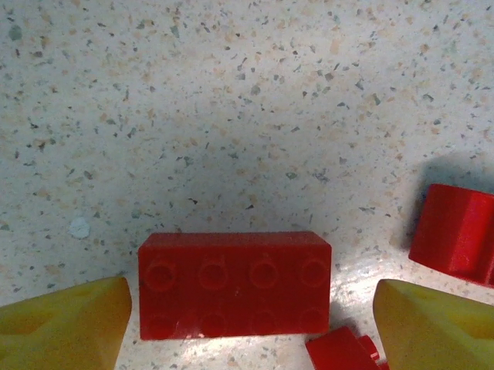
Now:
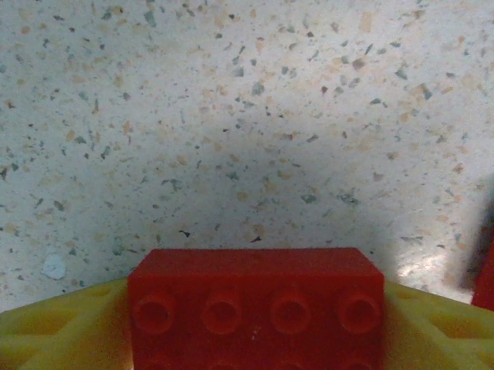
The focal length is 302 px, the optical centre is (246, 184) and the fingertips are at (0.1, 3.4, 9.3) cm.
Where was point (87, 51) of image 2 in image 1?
[123, 52]
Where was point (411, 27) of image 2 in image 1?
[366, 53]
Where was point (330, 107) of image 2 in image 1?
[308, 107]
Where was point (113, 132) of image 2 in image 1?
[139, 116]
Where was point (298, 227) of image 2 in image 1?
[283, 198]
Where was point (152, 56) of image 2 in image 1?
[175, 59]
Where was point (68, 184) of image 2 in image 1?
[98, 157]
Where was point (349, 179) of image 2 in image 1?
[321, 161]
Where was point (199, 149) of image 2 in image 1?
[208, 134]
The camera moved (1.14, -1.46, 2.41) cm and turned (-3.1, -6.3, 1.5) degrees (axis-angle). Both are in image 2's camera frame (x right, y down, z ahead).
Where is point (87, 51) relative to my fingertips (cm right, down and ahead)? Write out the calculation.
Same point in image 1: (123, 52)
Lens distortion: small
Corrected for the turn = (123, 52) rotated by (3.1, 6.3, -1.5) degrees = (154, 40)
Parallax in x = 154 − 87 = 67 px
Pixels from centre = 154 − 246 = -92 px
Depth = (focal length × move right − pixels from centre × move ahead) / parallax = (302 × 1.14 − (-92) × 2.41) / 67 = (344.28 − (-221.72)) / 67 = 566 / 67 = 8.4 cm
Right of the camera = (x − centre x) × depth / focal length = (87 − 246) × 8.4 / 302 = -4.4 cm
Down from the camera = (y − centre y) × depth / focal length = (51 − 184) × 8.4 / 302 = -3.7 cm
Offset = (right, down, depth) − fingertips = (-4.4, -3.7, 8.4) − (0.1, 3.4, 9.3) = (-4.5, -7.1, -0.9) cm
Would closing now pinch that exact spot? no
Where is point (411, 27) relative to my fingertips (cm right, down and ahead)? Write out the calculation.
Same point in image 1: (366, 53)
Lens distortion: small
Corrected for the turn = (366, 53) rotated by (3.1, 6.3, -1.5) degrees = (406, 22)
Parallax in x = 406 − 411 = -5 px, too small to triangulate
Depth ≈ 8.3 cm
Right of the camera = (x − centre x) × depth / focal length = (411 − 246) × 8.3 / 302 = 4.5 cm
Down from the camera = (y − centre y) × depth / focal length = (27 − 184) × 8.3 / 302 = -4.3 cm
Offset = (right, down, depth) − fingertips = (4.5, -4.3, 8.3) − (0.1, 3.4, 9.3) = (4.4, -7.7, -1.0) cm
Would closing now pinch that exact spot? no
